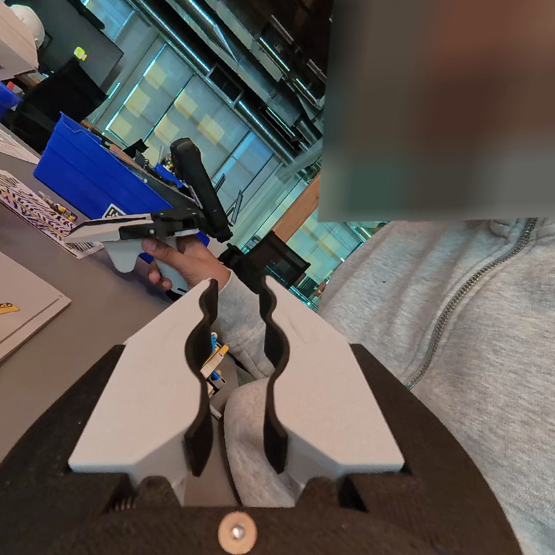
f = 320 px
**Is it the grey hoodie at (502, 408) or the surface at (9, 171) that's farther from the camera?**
The surface at (9, 171).

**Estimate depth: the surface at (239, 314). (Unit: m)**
Approx. 0.438 m.

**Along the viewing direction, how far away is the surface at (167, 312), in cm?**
Approx. 10.5 cm.

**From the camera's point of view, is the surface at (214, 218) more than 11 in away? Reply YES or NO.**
YES.

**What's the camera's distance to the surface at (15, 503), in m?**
Approx. 0.048 m.

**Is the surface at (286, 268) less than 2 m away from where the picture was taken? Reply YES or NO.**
NO.

